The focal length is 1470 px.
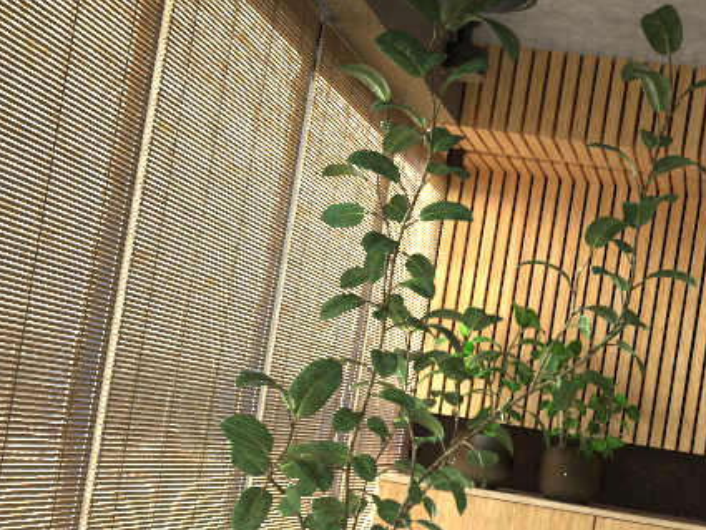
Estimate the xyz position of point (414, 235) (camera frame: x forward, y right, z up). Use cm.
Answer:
(790, 33, 16)

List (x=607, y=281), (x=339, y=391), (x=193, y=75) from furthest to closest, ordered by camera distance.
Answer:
1. (x=607, y=281)
2. (x=339, y=391)
3. (x=193, y=75)

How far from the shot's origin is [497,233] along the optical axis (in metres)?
8.44

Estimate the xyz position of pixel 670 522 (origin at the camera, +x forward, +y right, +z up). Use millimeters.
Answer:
(7393, 1627, -1318)

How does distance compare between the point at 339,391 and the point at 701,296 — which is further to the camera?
the point at 701,296

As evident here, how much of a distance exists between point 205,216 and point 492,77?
2.88 metres

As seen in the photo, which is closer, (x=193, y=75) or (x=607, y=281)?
(x=193, y=75)

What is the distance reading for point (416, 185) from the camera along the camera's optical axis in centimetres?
779

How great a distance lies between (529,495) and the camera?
25.8 feet

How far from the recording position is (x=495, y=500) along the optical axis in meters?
7.64

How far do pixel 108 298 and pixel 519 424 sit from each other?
4352 millimetres

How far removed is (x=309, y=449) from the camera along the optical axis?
5.27 metres

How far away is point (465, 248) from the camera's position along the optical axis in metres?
8.68

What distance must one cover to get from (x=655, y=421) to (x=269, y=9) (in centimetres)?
388

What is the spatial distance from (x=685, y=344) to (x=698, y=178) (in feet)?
3.16

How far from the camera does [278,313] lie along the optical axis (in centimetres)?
578

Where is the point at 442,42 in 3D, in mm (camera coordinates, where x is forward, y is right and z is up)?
(6835, 416, 1014)

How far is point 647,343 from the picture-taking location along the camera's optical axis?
8.15m

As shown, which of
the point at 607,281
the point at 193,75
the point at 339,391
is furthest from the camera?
the point at 607,281

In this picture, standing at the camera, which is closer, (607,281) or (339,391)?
(339,391)

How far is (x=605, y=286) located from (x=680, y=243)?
0.53 meters

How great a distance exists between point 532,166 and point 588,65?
982 millimetres

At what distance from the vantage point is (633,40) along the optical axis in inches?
272
